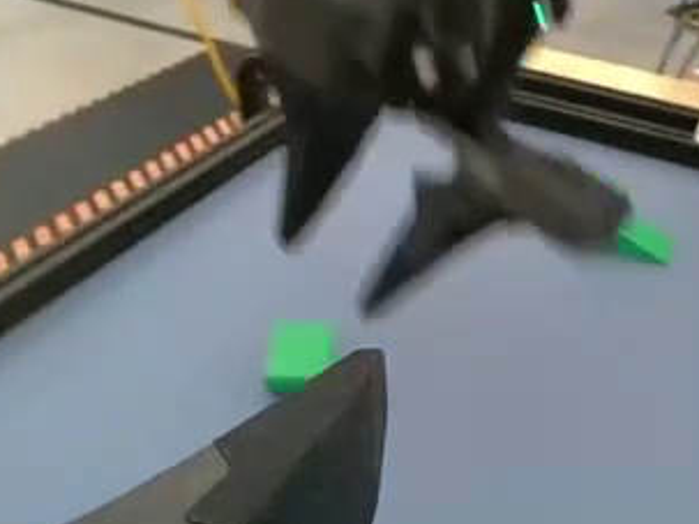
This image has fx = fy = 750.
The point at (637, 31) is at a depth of 300.6 centimetres.
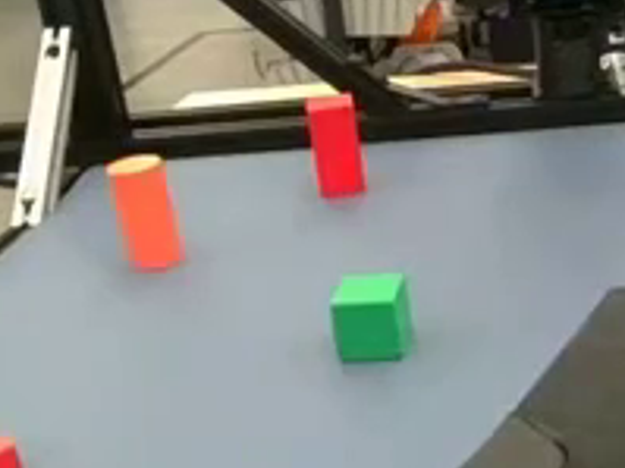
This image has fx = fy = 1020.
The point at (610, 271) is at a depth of 50.5 centimetres.
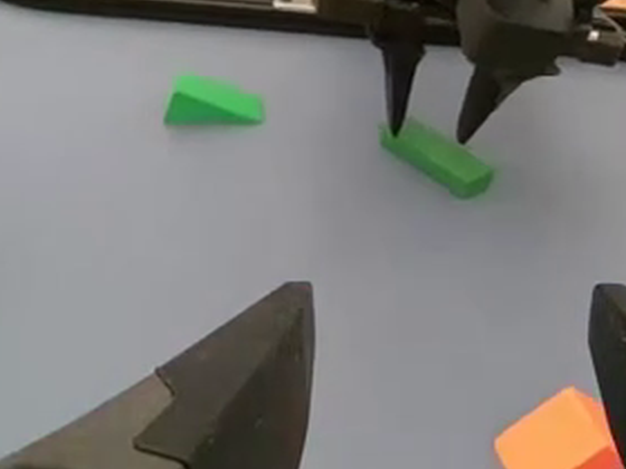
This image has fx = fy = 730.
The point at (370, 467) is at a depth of 29.6 centimetres.
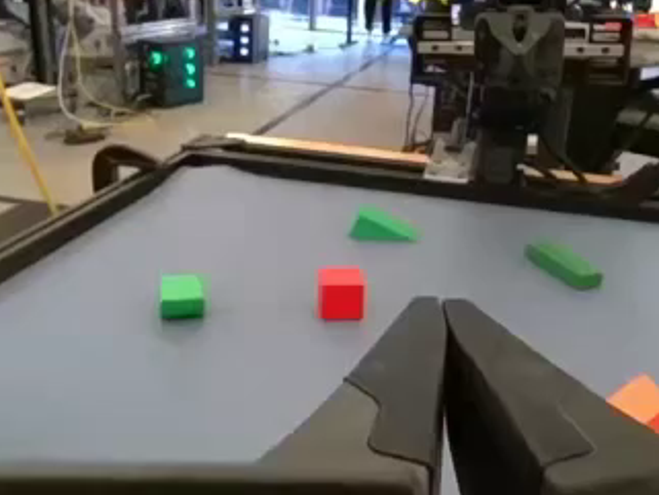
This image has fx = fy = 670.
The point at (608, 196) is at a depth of 70.9 centimetres.
